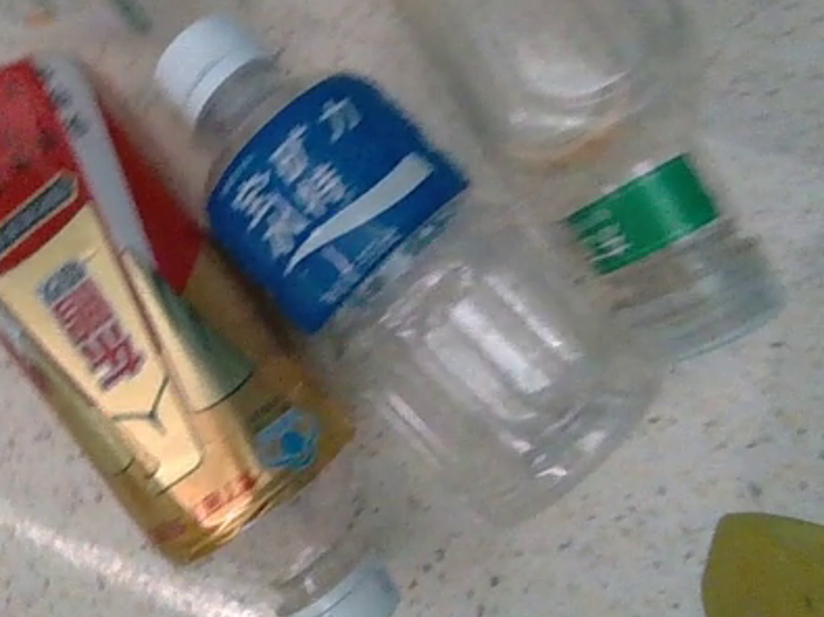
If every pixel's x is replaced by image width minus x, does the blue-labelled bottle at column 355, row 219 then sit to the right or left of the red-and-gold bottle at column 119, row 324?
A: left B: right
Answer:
A
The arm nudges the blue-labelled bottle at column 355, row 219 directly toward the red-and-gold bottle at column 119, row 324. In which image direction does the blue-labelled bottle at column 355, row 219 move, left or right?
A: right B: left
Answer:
B
